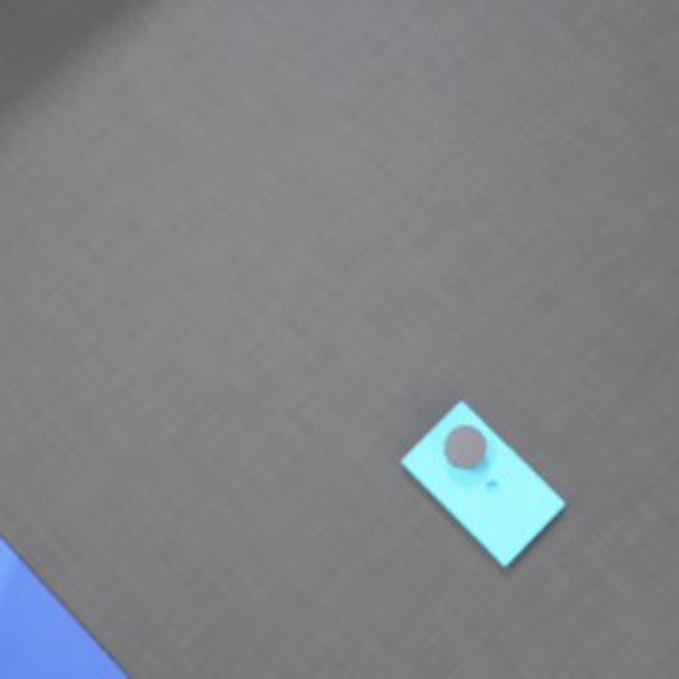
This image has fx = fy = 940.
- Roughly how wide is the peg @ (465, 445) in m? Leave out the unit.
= 0.021
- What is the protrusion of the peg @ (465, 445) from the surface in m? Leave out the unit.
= 0.014
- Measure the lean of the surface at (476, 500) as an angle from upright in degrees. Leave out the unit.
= 89
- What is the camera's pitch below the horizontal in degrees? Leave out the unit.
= 78
